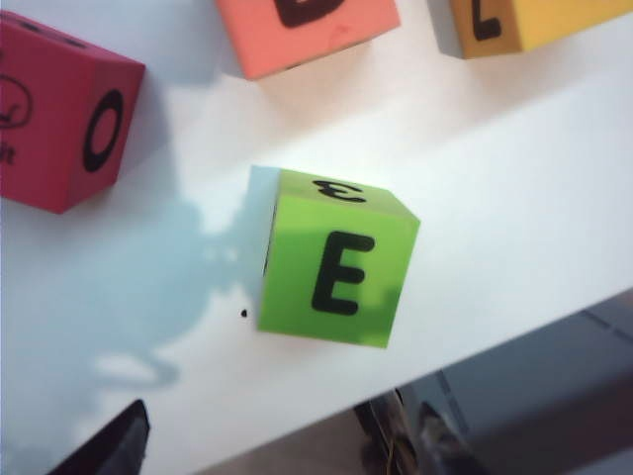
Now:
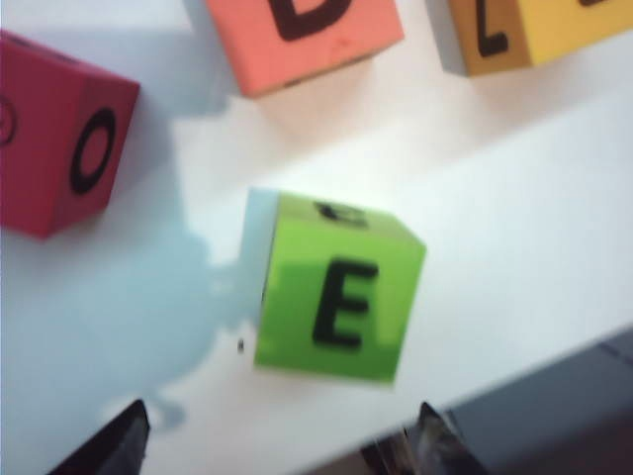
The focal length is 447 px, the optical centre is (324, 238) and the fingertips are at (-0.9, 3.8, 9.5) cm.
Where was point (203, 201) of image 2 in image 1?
[206, 177]
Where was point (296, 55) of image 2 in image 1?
[296, 41]
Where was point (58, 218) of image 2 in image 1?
[72, 194]
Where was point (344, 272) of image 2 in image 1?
[342, 245]
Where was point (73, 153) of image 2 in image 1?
[85, 134]
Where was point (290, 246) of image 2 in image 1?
[290, 222]
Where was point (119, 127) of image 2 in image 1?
[126, 107]
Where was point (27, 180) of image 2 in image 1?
[42, 159]
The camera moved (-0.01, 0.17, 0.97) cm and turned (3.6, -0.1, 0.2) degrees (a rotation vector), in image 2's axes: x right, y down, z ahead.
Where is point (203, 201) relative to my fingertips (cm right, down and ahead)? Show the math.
Same point in image 1: (206, 177)
Lens distortion: small
With the camera's turn undone = (206, 177) rotated by (-3.6, 0.1, -0.2) degrees = (207, 206)
Disparity in y = 206 - 201 = 5 px, too small to triangulate
Depth by eye ≈ 18.4 cm
Right of the camera = (x - centre x) · depth / focal length = (203 - 324) · 18.4 / 447 = -5.0 cm
Down from the camera = (y - centre y) · depth / focal length = (201 - 238) · 18.4 / 447 = -1.5 cm
From the fingertips = (right, down, depth) - fingertips = (-5.0, -1.5, 18.4) - (-0.9, 3.8, 9.5) = (-4.1, -5.3, 8.9) cm
If I closed now, would that point be between the fingertips? no
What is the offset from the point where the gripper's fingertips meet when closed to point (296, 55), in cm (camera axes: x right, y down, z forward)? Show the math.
Same point in image 1: (296, 41)
Lens distortion: small
With the camera's turn undone = (296, 41) rotated by (-3.6, 0.1, -0.2) degrees = (297, 74)
Disparity in y = 74 - 55 = 19 px
Pixels from centre = 74 - 238 = -164 px
Depth = (focal length · move down - pixels from centre · move ahead) / disparity = (447 · 0.17 - (-164) · 0.97) / 19 = (75.99 - (-159.08)) / 19 = 235.07 / 19 = 12.4 cm
Right of the camera = (x - centre x) · depth / focal length = (296 - 324) · 12.4 / 447 = -0.8 cm
Down from the camera = (y - centre y) · depth / focal length = (55 - 238) · 12.4 / 447 = -5.1 cm
From the fingertips = (right, down, depth) - fingertips = (-0.8, -5.1, 12.4) - (-0.9, 3.8, 9.5) = (0.1, -8.9, 2.9) cm
If I closed now, would that point be between the fingertips? no
